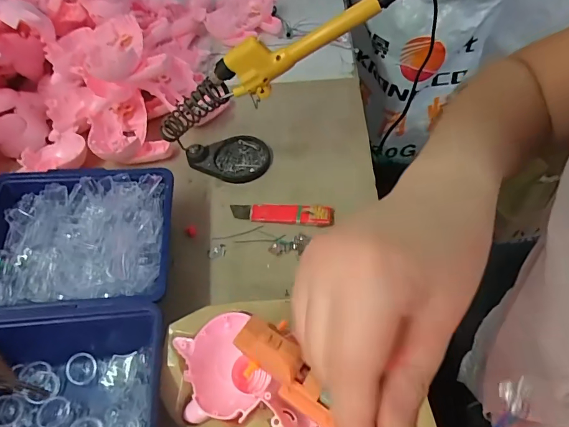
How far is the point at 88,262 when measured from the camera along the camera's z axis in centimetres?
34.4

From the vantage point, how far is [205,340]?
300 mm

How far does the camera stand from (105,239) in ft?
1.169

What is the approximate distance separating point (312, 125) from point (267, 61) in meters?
0.141

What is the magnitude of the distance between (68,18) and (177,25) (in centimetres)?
15.2

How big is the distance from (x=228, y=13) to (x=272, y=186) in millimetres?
370

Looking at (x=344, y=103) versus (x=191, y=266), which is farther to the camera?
(x=344, y=103)

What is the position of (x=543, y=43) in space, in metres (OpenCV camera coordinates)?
(0.201, -0.132, 0.308)

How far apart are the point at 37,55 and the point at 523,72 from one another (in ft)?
1.911

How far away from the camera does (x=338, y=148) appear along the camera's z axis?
1.555 ft

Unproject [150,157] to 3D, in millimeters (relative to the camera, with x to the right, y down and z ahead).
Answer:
(-158, -66, 470)

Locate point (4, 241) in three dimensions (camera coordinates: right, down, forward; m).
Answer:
(-0.248, 0.025, 0.352)

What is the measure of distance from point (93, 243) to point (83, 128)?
0.208 meters

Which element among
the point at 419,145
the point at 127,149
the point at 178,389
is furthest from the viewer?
the point at 419,145

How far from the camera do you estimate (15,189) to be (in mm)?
386

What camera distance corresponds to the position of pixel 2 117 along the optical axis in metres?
0.505

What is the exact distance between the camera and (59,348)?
33.5 cm

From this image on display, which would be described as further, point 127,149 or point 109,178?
point 127,149

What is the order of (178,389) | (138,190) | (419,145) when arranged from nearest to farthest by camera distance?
(178,389) < (138,190) < (419,145)

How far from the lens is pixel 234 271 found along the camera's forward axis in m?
0.382

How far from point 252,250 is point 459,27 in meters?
0.568

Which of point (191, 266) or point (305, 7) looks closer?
point (191, 266)

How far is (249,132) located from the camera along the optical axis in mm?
496
